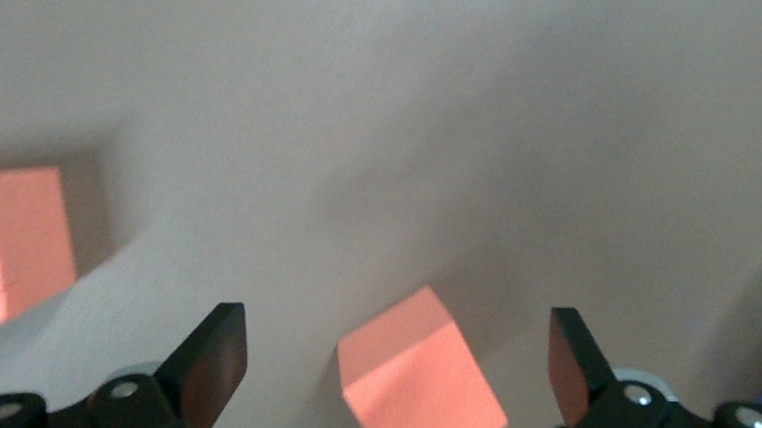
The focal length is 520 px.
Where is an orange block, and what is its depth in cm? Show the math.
Location: (421, 370)
Endpoints: (359, 422), (472, 353)
Apparent size = sqrt((472 - 359)^2 + (422 - 353)^2) = 132 px
True size ≈ 6.0 cm
Depth = focal length * true size / apparent size = 520 * 6.0 / 132 = 23.6 cm
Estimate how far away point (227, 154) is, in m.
0.28
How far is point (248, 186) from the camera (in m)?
0.28
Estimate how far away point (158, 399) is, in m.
0.10
